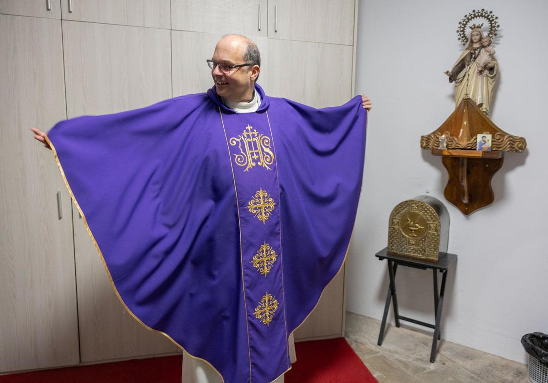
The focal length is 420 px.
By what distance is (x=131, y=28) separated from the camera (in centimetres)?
228

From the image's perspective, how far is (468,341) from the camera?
2.80 meters

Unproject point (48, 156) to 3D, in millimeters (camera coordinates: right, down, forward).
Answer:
(-1232, -191, 2303)

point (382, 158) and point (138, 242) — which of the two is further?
point (382, 158)

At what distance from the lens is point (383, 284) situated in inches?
125

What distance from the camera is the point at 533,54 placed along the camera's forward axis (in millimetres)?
2369

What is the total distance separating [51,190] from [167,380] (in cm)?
126

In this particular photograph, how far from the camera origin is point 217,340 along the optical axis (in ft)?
6.02

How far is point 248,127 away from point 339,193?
2.02ft

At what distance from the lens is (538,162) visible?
243cm

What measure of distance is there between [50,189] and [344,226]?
1.62 metres

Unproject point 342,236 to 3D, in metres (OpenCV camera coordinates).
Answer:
(0.35, 0.23, 2.17)

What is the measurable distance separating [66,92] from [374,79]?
6.56 ft

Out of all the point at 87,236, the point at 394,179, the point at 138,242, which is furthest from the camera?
the point at 394,179

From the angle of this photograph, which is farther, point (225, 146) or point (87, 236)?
point (87, 236)

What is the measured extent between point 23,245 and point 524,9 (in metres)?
3.11

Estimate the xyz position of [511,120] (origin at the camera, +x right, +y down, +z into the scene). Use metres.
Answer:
(1.40, -0.42, 2.48)

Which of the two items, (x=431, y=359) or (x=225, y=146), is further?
(x=431, y=359)

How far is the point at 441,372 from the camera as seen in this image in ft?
8.26

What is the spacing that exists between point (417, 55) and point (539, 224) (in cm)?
130

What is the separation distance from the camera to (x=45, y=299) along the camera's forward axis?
2.42 m

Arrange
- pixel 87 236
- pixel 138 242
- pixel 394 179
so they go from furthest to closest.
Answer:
pixel 394 179, pixel 87 236, pixel 138 242

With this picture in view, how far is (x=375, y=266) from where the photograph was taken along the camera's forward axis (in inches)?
125
